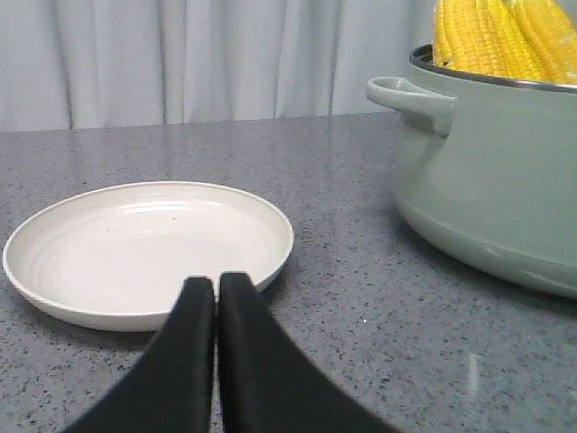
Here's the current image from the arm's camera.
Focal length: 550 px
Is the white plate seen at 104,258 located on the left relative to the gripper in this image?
yes
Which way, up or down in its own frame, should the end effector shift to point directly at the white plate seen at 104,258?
down
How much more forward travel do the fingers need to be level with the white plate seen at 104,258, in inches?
9.8 in
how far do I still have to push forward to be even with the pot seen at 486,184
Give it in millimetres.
202 mm
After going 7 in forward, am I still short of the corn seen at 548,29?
yes
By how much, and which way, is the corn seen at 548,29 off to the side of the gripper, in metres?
0.271 m right
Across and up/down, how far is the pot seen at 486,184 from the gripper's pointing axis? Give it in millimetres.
166 mm right; 56 mm down
